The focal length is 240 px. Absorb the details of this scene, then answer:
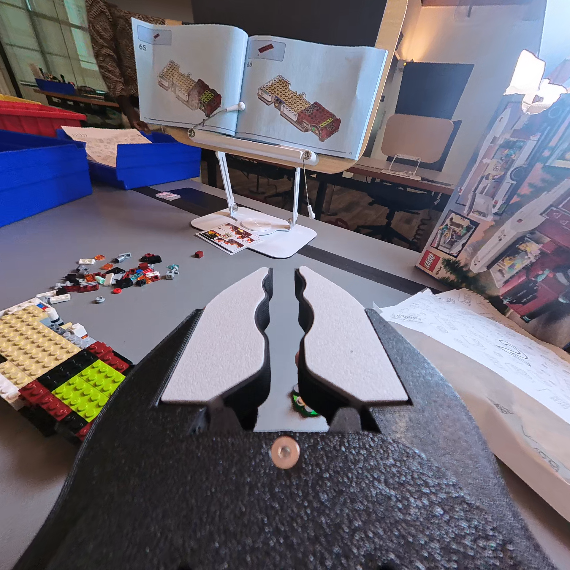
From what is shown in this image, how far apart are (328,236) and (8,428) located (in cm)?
49.8

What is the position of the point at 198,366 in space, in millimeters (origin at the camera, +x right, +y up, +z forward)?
(-26, -25, 72)

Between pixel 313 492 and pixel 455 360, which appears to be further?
pixel 455 360

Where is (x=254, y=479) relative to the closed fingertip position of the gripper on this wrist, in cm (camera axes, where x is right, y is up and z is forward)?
(-0.6, -4.5, -9.8)

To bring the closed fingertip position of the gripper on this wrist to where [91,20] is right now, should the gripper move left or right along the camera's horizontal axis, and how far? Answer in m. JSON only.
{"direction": "left", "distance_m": 0.945}

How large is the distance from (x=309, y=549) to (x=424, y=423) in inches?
1.47

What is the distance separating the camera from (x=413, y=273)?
431 millimetres

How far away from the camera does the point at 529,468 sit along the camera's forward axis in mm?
172

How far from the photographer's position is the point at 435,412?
0.198 ft

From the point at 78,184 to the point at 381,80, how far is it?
58.5 centimetres

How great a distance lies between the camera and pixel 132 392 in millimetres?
65

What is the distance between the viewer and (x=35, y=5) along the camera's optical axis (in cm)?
401.3

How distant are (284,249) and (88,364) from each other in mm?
320

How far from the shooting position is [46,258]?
0.324 metres

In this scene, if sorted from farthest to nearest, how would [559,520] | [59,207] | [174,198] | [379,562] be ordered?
[174,198]
[59,207]
[559,520]
[379,562]

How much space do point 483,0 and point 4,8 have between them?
26.167ft

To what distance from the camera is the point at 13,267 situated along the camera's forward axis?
0.301 meters

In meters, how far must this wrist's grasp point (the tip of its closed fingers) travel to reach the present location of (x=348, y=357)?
0.079

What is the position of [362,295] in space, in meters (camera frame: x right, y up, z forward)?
(0.114, -0.016, 0.352)

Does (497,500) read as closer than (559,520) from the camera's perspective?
Yes

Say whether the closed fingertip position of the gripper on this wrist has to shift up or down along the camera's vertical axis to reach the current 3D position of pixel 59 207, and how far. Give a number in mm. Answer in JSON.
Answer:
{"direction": "up", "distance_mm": 142}

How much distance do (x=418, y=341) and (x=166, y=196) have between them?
61.0 cm

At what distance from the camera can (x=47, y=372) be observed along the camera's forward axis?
17.1cm

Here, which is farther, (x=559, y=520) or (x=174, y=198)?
(x=174, y=198)

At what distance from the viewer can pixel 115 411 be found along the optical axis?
6.1cm

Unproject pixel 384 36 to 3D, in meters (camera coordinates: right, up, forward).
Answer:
(0.125, 0.313, 0.300)

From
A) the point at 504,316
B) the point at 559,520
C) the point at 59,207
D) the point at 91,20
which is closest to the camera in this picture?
the point at 559,520
